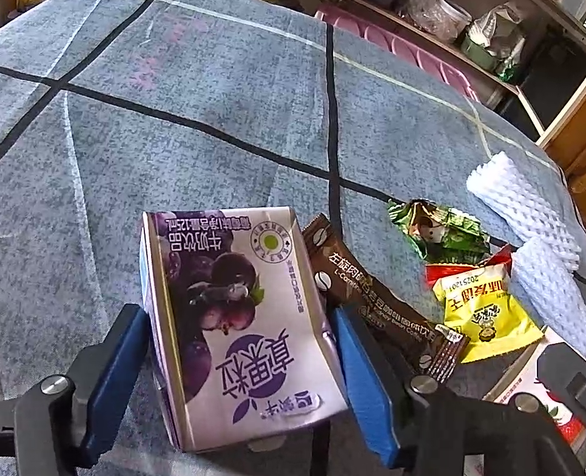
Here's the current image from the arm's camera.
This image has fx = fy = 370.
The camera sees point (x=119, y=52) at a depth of 200 mm.
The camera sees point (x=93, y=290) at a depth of 119 mm.
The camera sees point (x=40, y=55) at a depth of 171 mm.
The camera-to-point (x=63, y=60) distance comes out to 176 mm.
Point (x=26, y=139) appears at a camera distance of 137 mm.
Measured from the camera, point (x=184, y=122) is 183 mm away.
